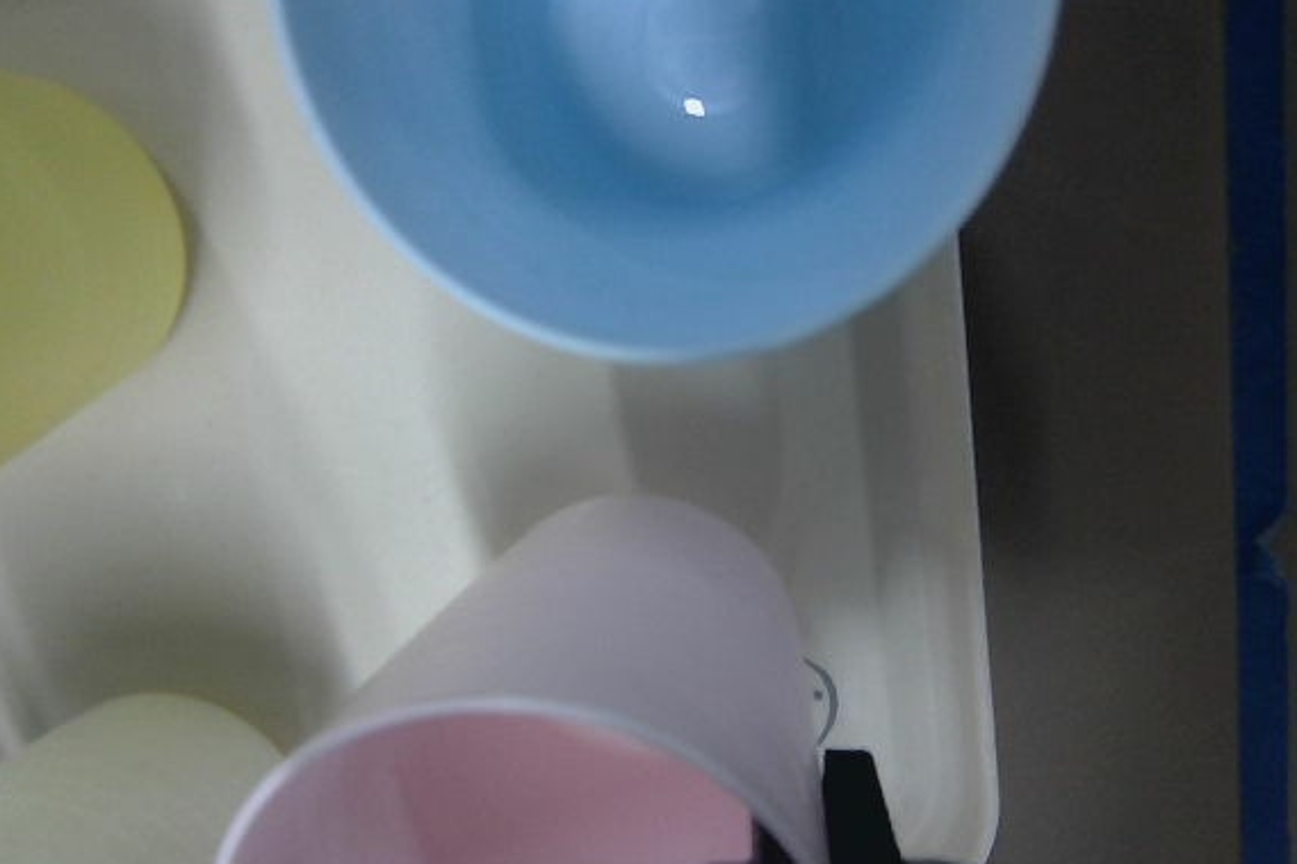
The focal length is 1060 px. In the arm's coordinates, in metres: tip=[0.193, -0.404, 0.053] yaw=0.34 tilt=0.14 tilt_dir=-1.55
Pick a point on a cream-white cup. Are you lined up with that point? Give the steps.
Cream-white cup: pixel (108, 821)
Going straight down, the gripper lands at: (803, 648)
Gap right in the picture ≈ -0.122 m
Gap up in the picture ≈ -0.012 m
Picture right, in the arm's axes = (cos(yaw), sin(yaw)) = (cos(0.34), sin(0.34)) = (0.943, 0.333)
Picture up, in the arm's axes = (-sin(yaw), cos(yaw)) = (-0.333, 0.943)
Move = gap right × picture right + gap up × picture up = -0.122 × (0.943, 0.333) + (-0.012) × (-0.333, 0.943) = (-0.111, -0.052) m
New position = tip + move = (0.193, -0.404) + (-0.111, -0.052) = (0.082, -0.456) m
Length of the move = √((-0.111)² + (-0.052)²) = 0.123 m
Lined up (within 0.02 m)? 0.123 ≥ 0.02, so no
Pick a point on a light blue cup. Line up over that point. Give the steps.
Light blue cup: pixel (680, 92)
Going straight down, the gripper lands at: (803, 648)
Gap right in the picture ≈ -0.021 m
Gap up in the picture ≈ 0.109 m
Picture right, in the arm's axes = (cos(yaw), sin(yaw)) = (cos(0.34), sin(0.34)) = (0.943, 0.333)
Picture up, in the arm's axes = (-sin(yaw), cos(yaw)) = (-0.333, 0.943)
Move = gap right × picture right + gap up × picture up = -0.021 × (0.943, 0.333) + 0.109 × (-0.333, 0.943) = (-0.056, 0.096) m
New position = tip + move = (0.193, -0.404) + (-0.056, 0.096) = (0.137, -0.308) m
Length of the move = √((-0.056)² + 0.096²) = 0.111 m
Lined up already (within 0.02 m)? 0.111 ≥ 0.02, so no
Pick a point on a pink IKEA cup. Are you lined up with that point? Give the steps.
Pink IKEA cup: pixel (566, 778)
Going straight down, the gripper lands at: (803, 648)
Gap right in the picture ≈ -0.043 m
Gap up in the picture ≈ -0.010 m
Picture right, in the arm's axes = (cos(yaw), sin(yaw)) = (cos(0.34), sin(0.34)) = (0.943, 0.333)
Picture up, in the arm's axes = (-sin(yaw), cos(yaw)) = (-0.333, 0.943)
Move = gap right × picture right + gap up × picture up = -0.043 × (0.943, 0.333) + (-0.010) × (-0.333, 0.943) = (-0.037, -0.024) m
New position = tip + move = (0.193, -0.404) + (-0.037, -0.024) = (0.156, -0.428) m
Length of the move = √((-0.037)² + (-0.024)²) = 0.044 m
Lined up (within 0.02 m)? 0.044 ≥ 0.02, so no
